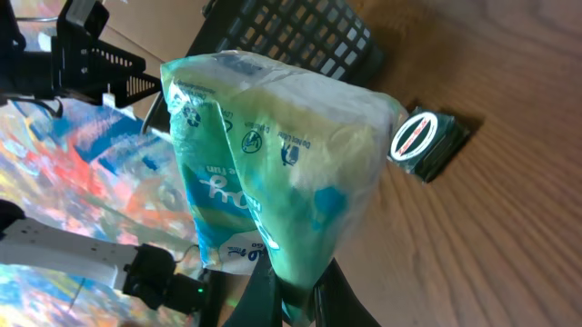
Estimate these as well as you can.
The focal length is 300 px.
<question>I'm trying to tell which is farther from the camera, the spot at [410, 84] or the spot at [486, 313].
[a] the spot at [410, 84]
[b] the spot at [486, 313]</question>
<answer>a</answer>
<question>Distance between the spot at [553, 202] and the spot at [209, 122] please
[a] 0.219 metres
[b] 0.399 metres</question>
<answer>a</answer>
<question>Checking: how far is the spot at [93, 166] from my camera right now?
[a] 1.071 metres
[b] 0.633 metres
[c] 0.374 metres</question>
<answer>a</answer>
<question>Give me the range from the camera to the spot at [209, 122].
[a] 0.076 metres
[b] 0.047 metres</question>
<answer>a</answer>
<question>How far is the spot at [553, 202] from where the picture was taken?
[a] 0.373 metres
[b] 0.184 metres</question>
<answer>b</answer>
<question>I want to know how far the spot at [167, 128] is from the camera.
[a] 0.284 metres
[b] 0.530 metres</question>
<answer>b</answer>
<question>how far is it the spot at [486, 313] to the spot at [167, 128]
[a] 0.511 metres
[b] 0.255 metres</question>
<answer>a</answer>
